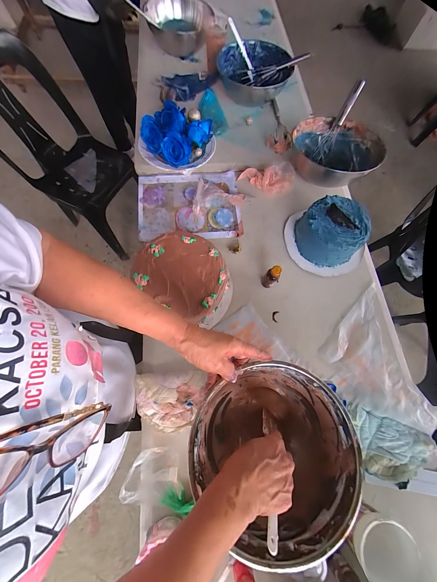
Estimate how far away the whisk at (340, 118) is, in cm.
62.5
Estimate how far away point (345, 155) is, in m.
0.574
